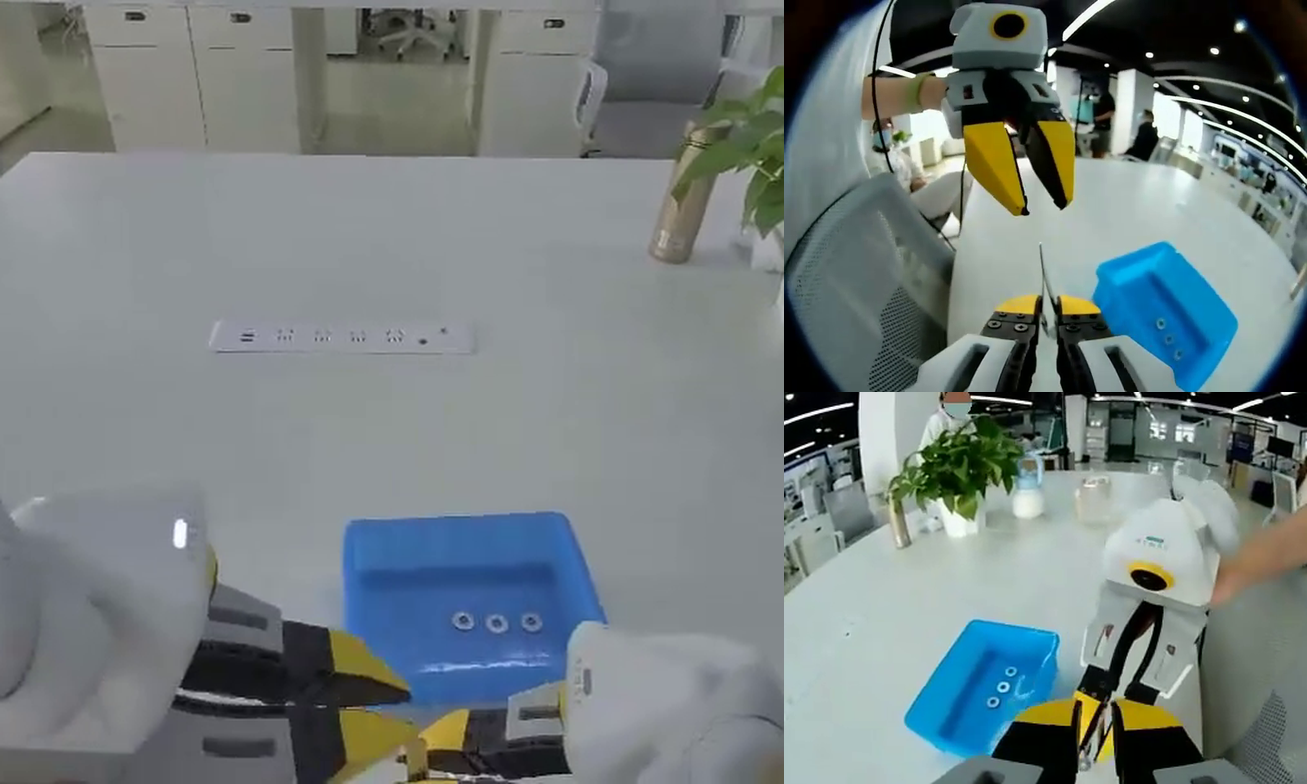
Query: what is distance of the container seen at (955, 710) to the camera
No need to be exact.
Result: 276 mm
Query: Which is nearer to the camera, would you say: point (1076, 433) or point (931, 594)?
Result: point (931, 594)
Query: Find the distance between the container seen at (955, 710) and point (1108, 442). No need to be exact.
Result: 5982 mm
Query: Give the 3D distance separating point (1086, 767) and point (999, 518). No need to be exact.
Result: 789 mm
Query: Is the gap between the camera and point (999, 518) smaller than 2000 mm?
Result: yep
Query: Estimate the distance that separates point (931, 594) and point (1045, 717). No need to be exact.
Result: 475 mm
